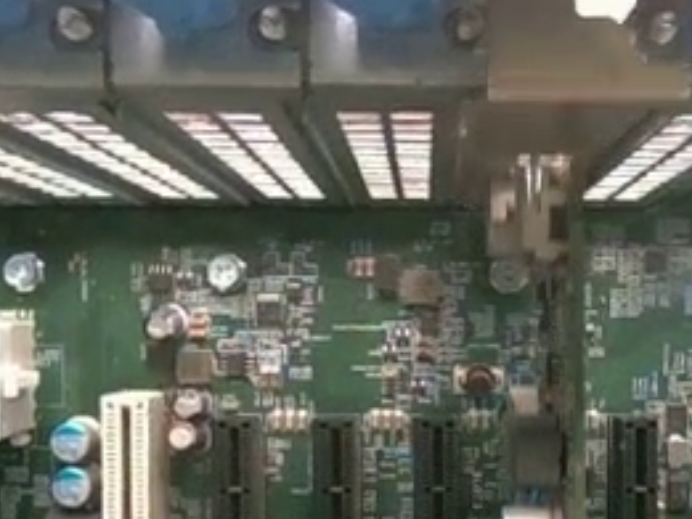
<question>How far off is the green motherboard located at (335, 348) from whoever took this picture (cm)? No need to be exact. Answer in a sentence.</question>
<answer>The green motherboard located at (335, 348) has a depth from the camera of 22 cm.</answer>
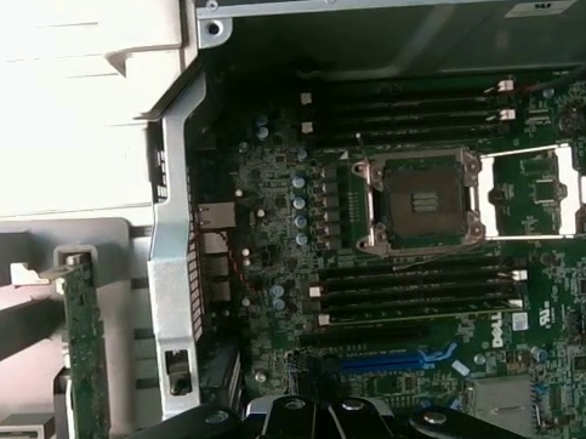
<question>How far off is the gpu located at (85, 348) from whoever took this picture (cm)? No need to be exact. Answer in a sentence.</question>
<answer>The gpu located at (85, 348) has a depth from the camera of 31 cm.</answer>
